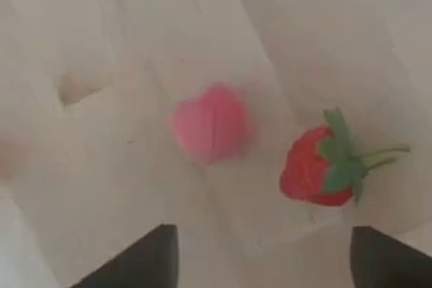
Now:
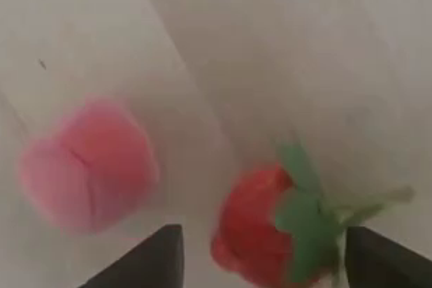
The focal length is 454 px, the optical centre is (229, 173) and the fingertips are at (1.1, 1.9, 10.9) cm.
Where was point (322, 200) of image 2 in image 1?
[352, 150]
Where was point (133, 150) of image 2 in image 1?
[236, 116]
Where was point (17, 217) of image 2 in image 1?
[161, 156]
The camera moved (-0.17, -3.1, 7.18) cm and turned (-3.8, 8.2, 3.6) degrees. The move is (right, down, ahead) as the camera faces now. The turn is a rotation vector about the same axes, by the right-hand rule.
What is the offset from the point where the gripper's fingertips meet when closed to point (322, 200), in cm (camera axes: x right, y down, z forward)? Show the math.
Match in image 1: (352, 150)
Lens distortion: small
Corrected for the turn = (352, 150) rotated by (3.8, -8.2, -3.6) degrees = (282, 115)
Disparity in y = 115 − 200 = -85 px
Pixels from centre = 115 − 173 = -58 px
Depth = (focal length × move down − pixels from centre × move ahead) / disparity = (454 × (-3.1) − (-58) × 7.18) / (-85) = (-1407.4 − (-416.44)) / (-85) = -990.96 / (-85) = 11.7 cm
Right of the camera = (x − centre x) × depth / focal length = (322 − 229) × 11.7 / 454 = 2.4 cm
Down from the camera = (y − centre y) × depth / focal length = (200 − 173) × 11.7 / 454 = 0.7 cm
From the fingertips = (right, down, depth) − fingertips = (2.4, 0.7, 11.7) − (1.1, 1.9, 10.9) = (1.3, -1.2, 0.8) cm
If I closed now, would that point be between the fingertips? maybe
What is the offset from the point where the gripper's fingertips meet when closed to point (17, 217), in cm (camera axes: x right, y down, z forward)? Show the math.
Match in image 1: (161, 156)
Lens distortion: small
Corrected for the turn = (161, 156) rotated by (3.8, -8.2, -3.6) degrees = (90, 131)
Disparity in y = 131 − 217 = -86 px
Pixels from centre = 131 − 173 = -42 px
Depth = (focal length × move down − pixels from centre × move ahead) / disparity = (454 × (-3.1) − (-42) × 7.18) / (-86) = (-1407.4 − (-301.56)) / (-86) = -1105.84 / (-86) = 12.9 cm
Right of the camera = (x − centre x) × depth / focal length = (17 − 229) × 12.9 / 454 = -6.0 cm
Down from the camera = (y − centre y) × depth / focal length = (217 − 173) × 12.9 / 454 = 1.3 cm
From the fingertips = (right, down, depth) − fingertips = (-6.0, 1.3, 12.9) − (1.1, 1.9, 10.9) = (-7.1, -0.6, 2.0) cm
If I closed now, would that point be between the fingertips? no
